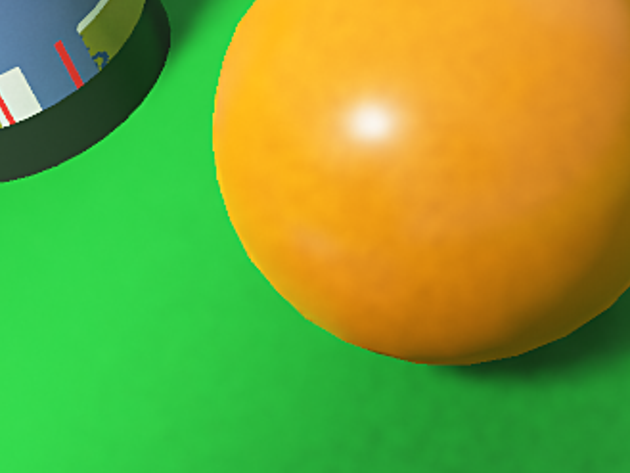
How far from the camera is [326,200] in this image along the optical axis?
0.338 m

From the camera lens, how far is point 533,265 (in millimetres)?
338

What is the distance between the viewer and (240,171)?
0.352 m

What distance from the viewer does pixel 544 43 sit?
0.334m

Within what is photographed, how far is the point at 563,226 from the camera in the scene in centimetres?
33.7
